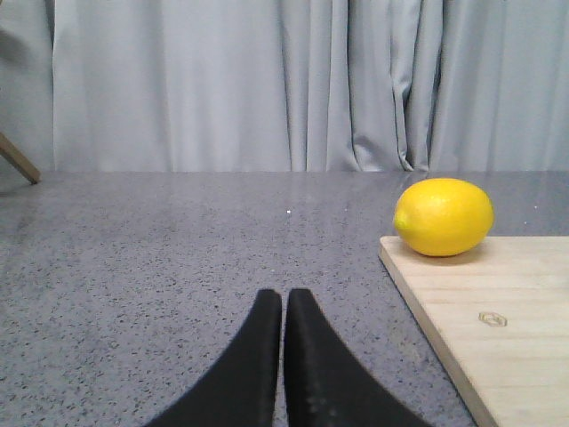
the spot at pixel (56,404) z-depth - 24 cm.
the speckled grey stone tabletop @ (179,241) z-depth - 45 cm.
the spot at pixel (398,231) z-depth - 37 cm.
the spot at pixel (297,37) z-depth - 69 cm.
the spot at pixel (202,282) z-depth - 37 cm.
